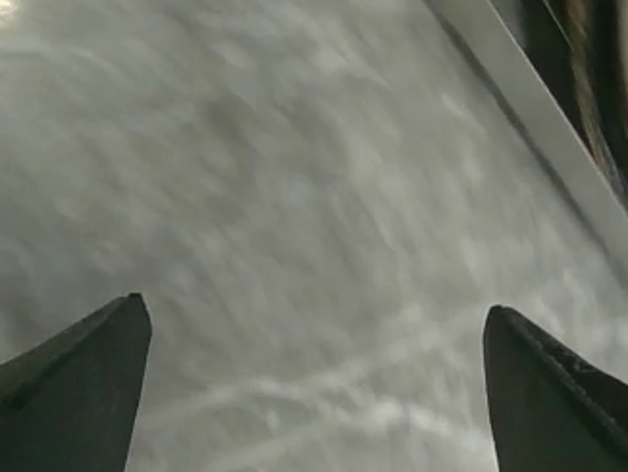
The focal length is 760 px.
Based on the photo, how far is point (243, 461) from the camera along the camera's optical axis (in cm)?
29.1

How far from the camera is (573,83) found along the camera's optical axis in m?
0.277

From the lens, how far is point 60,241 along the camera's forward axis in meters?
0.235

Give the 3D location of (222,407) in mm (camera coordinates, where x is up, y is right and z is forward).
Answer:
(-63, -33, 280)

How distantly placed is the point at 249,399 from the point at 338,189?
0.281ft

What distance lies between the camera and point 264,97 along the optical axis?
0.258 meters

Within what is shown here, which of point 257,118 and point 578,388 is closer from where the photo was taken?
point 578,388

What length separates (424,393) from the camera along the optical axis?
1.095 feet

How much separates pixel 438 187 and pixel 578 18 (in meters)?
0.085

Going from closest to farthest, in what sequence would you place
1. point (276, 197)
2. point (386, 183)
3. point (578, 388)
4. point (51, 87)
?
point (578, 388) < point (51, 87) < point (276, 197) < point (386, 183)

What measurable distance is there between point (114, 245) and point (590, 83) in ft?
0.599

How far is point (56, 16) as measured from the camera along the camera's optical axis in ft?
0.716

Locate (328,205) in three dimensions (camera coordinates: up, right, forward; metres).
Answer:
(0.012, 0.006, 0.283)

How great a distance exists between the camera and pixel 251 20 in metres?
0.249

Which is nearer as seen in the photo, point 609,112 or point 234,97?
point 234,97

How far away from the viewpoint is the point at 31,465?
96 mm

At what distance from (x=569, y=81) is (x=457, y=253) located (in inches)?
3.42

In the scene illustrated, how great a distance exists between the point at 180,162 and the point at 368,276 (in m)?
0.093

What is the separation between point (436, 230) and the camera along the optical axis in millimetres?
314

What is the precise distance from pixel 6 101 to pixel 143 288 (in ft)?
0.239

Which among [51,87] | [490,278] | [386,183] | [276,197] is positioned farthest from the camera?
[490,278]

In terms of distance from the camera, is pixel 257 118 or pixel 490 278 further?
pixel 490 278

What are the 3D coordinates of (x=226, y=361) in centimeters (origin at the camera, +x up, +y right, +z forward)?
(-4.5, -3.2, 27.6)
